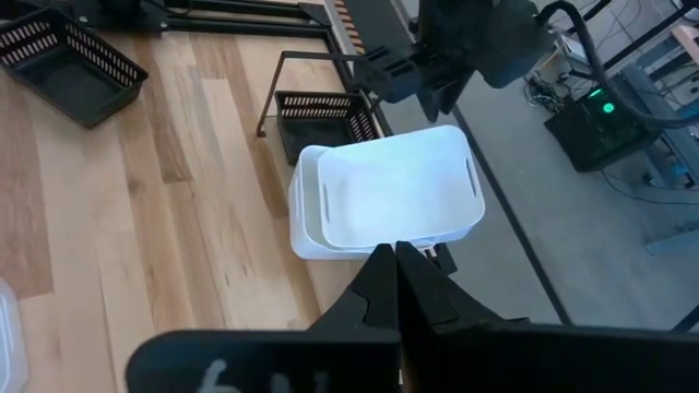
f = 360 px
<question>What's the camera depth reading for the spot at (x=556, y=56)? In centimetres, please.</question>
<answer>315 cm.</answer>
<question>What's the distance to the spot at (x=629, y=268) from the camera position? In centimetres, please.</question>
<answer>230 cm.</answer>
<question>How far from the spot at (x=13, y=187) is the spot at (x=556, y=56)? In centimetres, please.</question>
<answer>374 cm.</answer>
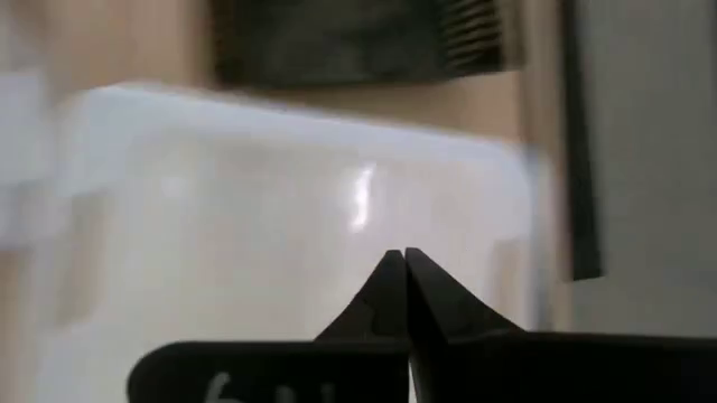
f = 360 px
<question>What's the camera depth reading for the spot at (x=119, y=118)? In centimetres, please.</question>
<answer>25 cm.</answer>
<question>What's the distance to the spot at (x=269, y=254) from the camera position? In centimetres, please.</question>
<answer>22 cm.</answer>
<question>How far from the spot at (x=117, y=157) is the spot at (x=269, y=254)? In centimetres, please.</question>
<answer>13 cm.</answer>
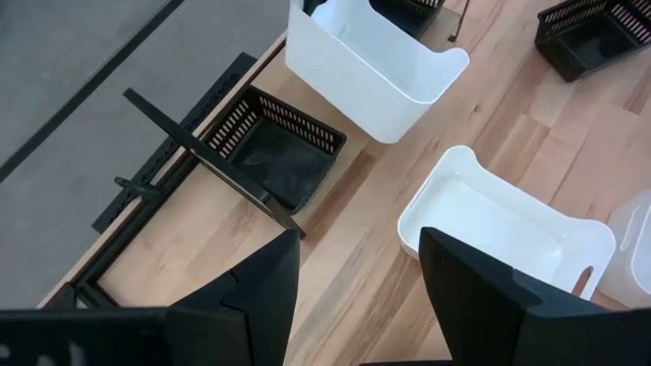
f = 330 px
<question>What's the camera depth reading for the spot at (x=604, y=22)? In centimetres, please.</question>
<answer>51 cm.</answer>
<question>What's the distance to the spot at (x=501, y=93) from the camera position? In centimetres, please.</question>
<answer>50 cm.</answer>
<question>How far from the spot at (x=481, y=75) is the spot at (x=310, y=55)? In centimetres, please.</question>
<answer>29 cm.</answer>
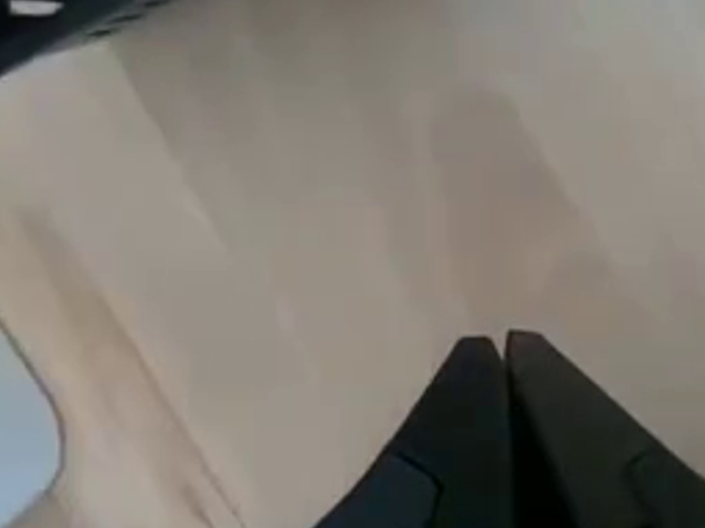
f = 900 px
<question>What's the camera depth reading for the spot at (x=388, y=255)? In centimetres, please.</question>
<answer>24 cm.</answer>
<question>What's the distance to the spot at (x=465, y=51) from the camera position? In centimetres, please.</question>
<answer>22 cm.</answer>
<question>How far from the spot at (x=230, y=87) is the spot at (x=51, y=377)? In centimetres, please.</question>
<answer>11 cm.</answer>
